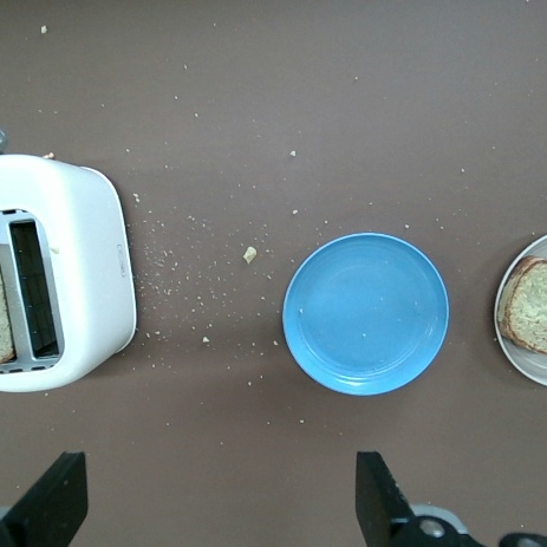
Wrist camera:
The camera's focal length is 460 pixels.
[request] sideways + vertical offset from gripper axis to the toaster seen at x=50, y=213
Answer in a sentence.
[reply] To center the toaster seen at x=50, y=213 on the tool axis, the gripper moves 17 centimeters left and 11 centimeters up.
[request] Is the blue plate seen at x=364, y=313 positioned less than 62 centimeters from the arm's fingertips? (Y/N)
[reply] Y
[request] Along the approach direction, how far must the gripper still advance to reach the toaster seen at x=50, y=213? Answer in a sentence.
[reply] Only counting the approach direction, the toaster seen at x=50, y=213 is forward of the fingertip plane by 25 centimeters.
